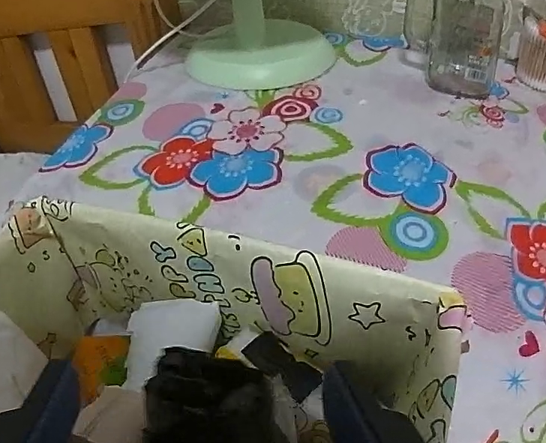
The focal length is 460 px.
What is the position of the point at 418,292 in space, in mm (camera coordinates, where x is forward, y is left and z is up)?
(154, -51, -24)

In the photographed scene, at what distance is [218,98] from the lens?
45.0cm

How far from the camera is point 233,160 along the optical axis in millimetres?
372

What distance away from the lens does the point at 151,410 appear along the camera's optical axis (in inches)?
4.57

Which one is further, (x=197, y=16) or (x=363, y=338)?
(x=197, y=16)

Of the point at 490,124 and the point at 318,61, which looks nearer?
the point at 490,124

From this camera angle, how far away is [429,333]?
0.508ft

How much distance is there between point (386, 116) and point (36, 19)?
0.562 metres

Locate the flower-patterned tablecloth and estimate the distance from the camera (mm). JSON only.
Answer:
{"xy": [541, 187], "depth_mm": 337}

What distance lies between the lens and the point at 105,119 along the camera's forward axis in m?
0.436

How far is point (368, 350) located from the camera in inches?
7.03

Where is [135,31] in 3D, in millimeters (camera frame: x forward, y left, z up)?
(593, 185, 272)

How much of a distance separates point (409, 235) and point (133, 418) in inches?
8.88

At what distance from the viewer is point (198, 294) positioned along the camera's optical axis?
0.633 feet

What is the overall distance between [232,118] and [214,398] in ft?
1.106

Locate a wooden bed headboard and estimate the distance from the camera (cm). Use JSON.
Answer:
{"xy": [0, 37], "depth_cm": 65.1}

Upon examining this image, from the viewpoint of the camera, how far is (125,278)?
20.6 centimetres

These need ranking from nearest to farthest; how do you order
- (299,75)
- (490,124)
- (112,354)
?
(112,354)
(490,124)
(299,75)

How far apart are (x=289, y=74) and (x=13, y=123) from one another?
0.624 m
